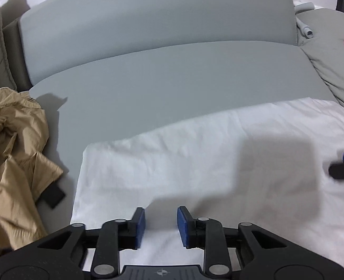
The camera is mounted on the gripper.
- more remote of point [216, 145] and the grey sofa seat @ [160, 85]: The grey sofa seat @ [160, 85]
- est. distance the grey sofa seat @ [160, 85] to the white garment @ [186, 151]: 0.16 m
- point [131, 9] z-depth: 0.43 m
